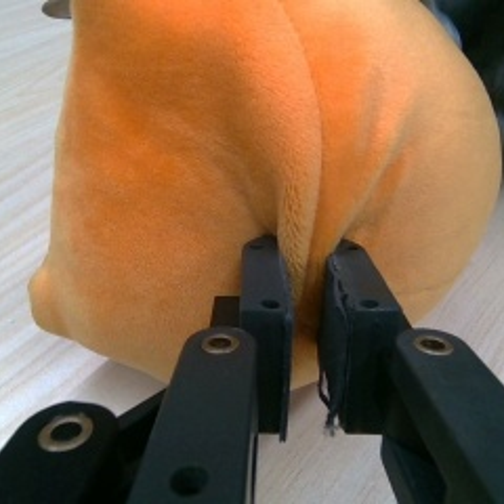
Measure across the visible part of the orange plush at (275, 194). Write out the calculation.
Physical size ~ 11.6 cm
Endpoints: (53, 194), (496, 194)
Apparent size = 496 - 53 = 443 px
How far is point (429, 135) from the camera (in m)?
0.101
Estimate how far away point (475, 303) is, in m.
0.180
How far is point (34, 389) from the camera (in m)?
0.153
